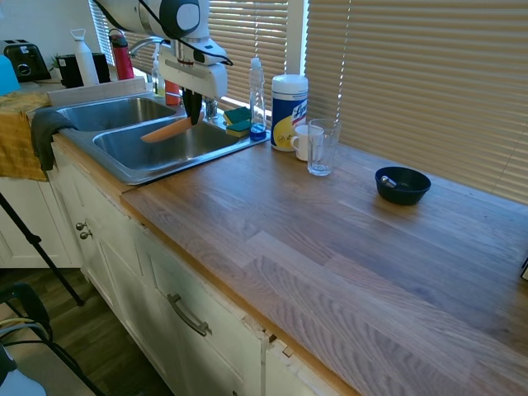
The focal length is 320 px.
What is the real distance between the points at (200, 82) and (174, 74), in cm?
8.5
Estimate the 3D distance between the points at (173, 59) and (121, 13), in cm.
16.7
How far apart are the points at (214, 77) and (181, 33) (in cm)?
11.4
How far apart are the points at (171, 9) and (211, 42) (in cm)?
15.0
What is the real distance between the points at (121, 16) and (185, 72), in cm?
17.5
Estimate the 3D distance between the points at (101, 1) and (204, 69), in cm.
21.9
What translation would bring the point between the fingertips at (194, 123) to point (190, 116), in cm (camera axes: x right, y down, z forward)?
-0.4, -1.3, -1.9
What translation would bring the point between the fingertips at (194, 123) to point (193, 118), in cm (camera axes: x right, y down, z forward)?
0.3, -0.7, -2.3
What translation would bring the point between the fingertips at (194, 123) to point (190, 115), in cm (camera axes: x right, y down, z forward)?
-0.4, -1.4, -2.0
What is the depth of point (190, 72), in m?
0.753
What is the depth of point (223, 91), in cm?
73.8
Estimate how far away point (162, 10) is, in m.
0.572
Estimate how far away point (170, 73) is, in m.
0.791
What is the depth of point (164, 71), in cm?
79.9
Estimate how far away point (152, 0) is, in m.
0.571
